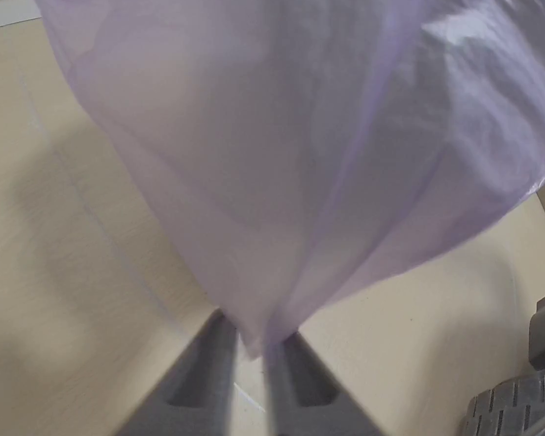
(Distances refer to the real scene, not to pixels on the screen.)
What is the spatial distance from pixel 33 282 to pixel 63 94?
0.804ft

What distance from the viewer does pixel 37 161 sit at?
0.593 ft

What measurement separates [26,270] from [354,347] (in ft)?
0.89

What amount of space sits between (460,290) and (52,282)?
44.9cm

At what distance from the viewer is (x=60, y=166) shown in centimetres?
19.0

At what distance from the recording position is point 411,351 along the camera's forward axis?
9.00 inches

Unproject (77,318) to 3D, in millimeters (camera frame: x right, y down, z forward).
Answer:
(-132, 75, 143)

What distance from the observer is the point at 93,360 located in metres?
0.13

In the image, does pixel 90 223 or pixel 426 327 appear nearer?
pixel 90 223

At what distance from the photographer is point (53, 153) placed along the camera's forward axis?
193mm

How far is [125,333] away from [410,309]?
270mm

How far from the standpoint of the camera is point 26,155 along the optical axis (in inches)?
6.98

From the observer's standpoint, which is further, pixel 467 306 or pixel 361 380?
pixel 467 306

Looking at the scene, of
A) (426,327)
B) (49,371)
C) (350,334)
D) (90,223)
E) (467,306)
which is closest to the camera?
(49,371)

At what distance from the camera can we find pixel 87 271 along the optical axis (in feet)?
0.53

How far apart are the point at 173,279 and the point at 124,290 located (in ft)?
0.12

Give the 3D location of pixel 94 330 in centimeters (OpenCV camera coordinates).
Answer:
(-11.8, 8.2, 14.4)

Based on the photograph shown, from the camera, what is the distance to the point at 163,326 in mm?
167

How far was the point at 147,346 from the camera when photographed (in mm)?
156

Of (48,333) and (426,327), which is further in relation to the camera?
(426,327)

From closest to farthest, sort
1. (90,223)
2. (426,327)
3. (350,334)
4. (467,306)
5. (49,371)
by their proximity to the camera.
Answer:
1. (49,371)
2. (90,223)
3. (350,334)
4. (426,327)
5. (467,306)

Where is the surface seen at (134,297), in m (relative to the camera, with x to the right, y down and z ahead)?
(-0.099, 0.061, 0.168)

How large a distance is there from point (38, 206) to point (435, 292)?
0.43 metres
